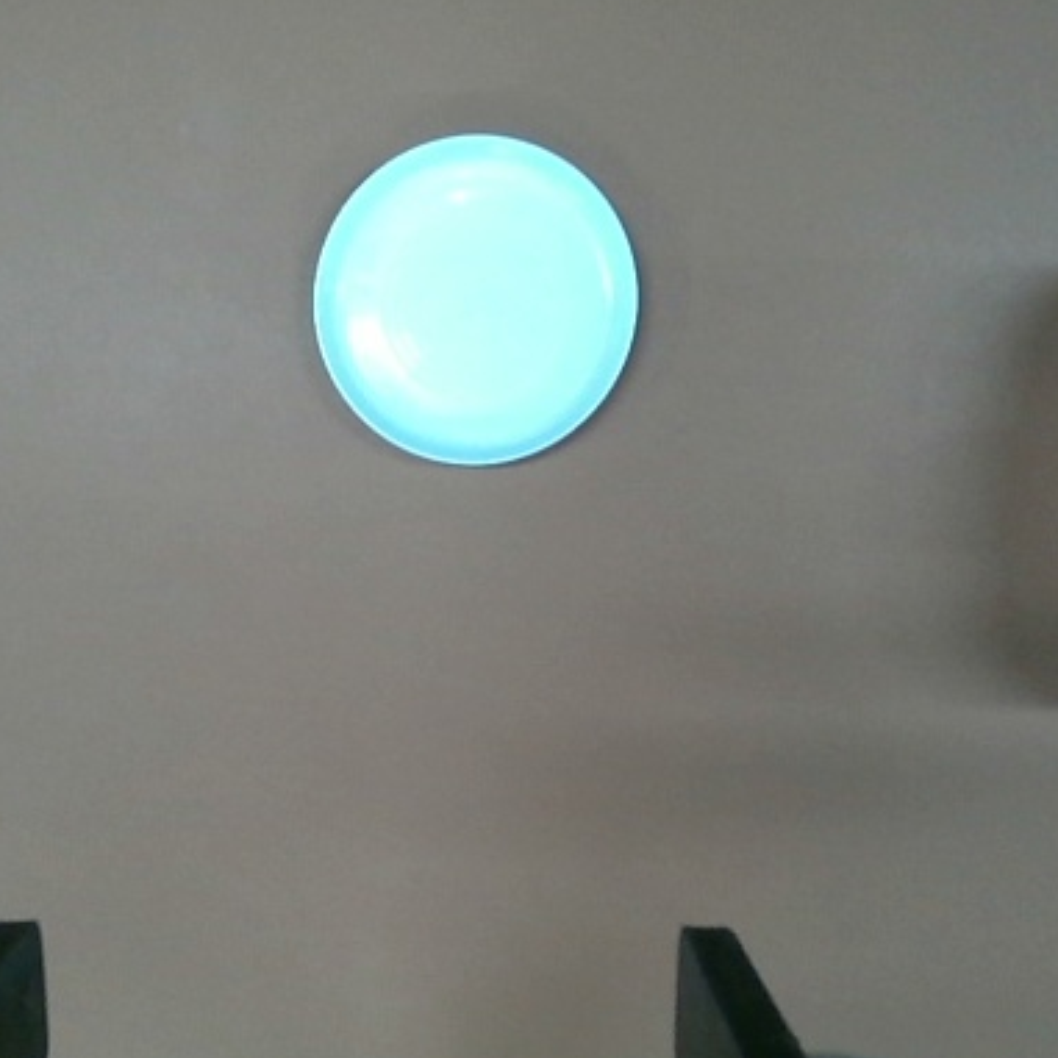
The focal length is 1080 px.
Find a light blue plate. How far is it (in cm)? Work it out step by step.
Location: (479, 301)
Endpoints: (476, 137), (476, 465)
Size in pixels = 465 - 137 = 328 px
Real size ≈ 18.6 cm
Depth = focal length · real size / size in pixels = 1080 · 18.6 / 328 = 61.2 cm
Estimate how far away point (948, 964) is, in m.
0.664
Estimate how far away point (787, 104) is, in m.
0.610
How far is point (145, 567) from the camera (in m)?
0.668
